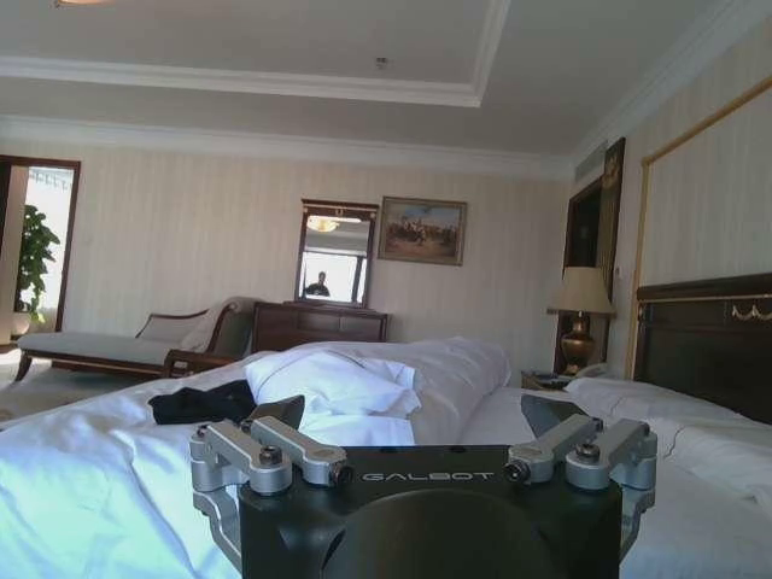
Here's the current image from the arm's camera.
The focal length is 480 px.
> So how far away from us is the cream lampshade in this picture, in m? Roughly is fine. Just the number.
3.0
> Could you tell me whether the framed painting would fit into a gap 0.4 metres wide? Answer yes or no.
No
